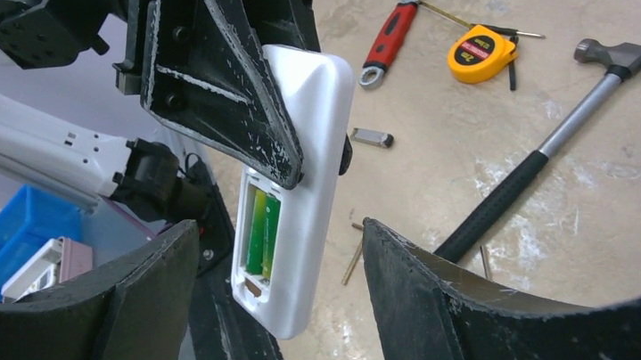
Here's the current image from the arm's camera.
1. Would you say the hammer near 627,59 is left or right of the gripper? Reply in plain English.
The answer is right.
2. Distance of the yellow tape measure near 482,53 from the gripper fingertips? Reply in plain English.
Approximately 0.347 meters.
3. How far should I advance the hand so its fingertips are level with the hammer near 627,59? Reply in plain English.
About 0.190 meters.
